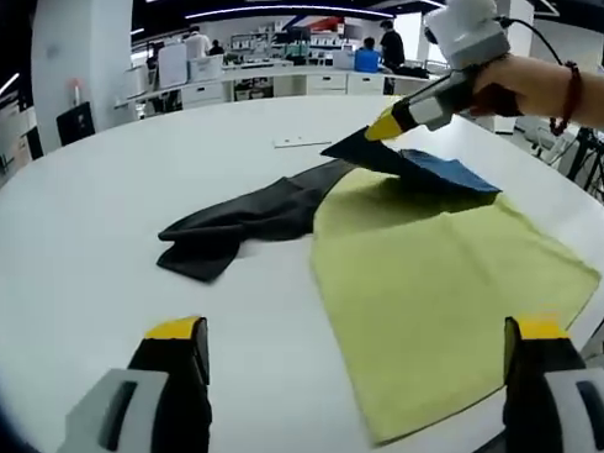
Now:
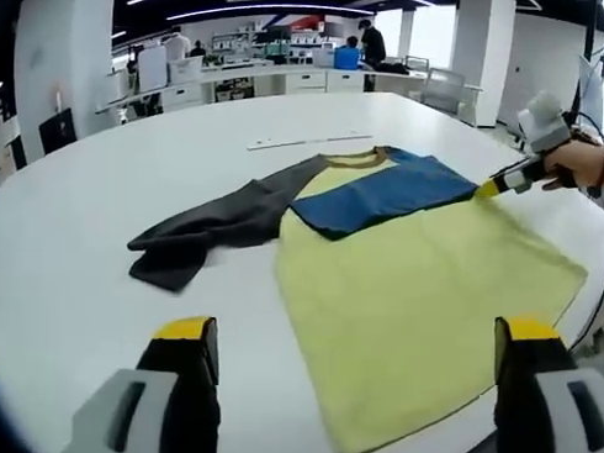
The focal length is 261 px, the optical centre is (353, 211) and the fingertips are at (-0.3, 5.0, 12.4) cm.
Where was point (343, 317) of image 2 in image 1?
[375, 310]
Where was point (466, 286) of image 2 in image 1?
[488, 286]
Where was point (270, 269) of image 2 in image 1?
[305, 263]
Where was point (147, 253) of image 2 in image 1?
[176, 244]
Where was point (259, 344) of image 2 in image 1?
[293, 334]
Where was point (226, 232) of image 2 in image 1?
[258, 226]
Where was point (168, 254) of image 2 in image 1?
[198, 246]
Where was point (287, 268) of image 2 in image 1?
[322, 262]
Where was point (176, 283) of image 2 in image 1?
[207, 274]
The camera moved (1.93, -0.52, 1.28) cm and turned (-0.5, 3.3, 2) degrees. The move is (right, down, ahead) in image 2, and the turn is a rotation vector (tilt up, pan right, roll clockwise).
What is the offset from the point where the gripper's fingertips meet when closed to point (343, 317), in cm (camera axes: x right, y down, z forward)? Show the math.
Match in image 1: (375, 310)
Lens distortion: too large to triangulate
Depth ≈ 21.6 cm
Right of the camera ≈ -0.9 cm
Down from the camera ≈ 9.3 cm
Offset = (right, down, depth) − fingertips = (-0.9, 9.3, 21.6) − (-0.3, 5.0, 12.4) = (-0.6, 4.3, 9.2) cm
Between the fingers? no
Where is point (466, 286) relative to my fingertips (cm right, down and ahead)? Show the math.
Match in image 1: (488, 286)
Lens distortion: too large to triangulate
Depth ≈ 25.2 cm
Right of the camera ≈ 12.1 cm
Down from the camera ≈ 8.0 cm
Offset = (right, down, depth) − fingertips = (12.1, 8.0, 25.2) − (-0.3, 5.0, 12.4) = (12.4, 3.0, 12.8) cm
Between the fingers? no
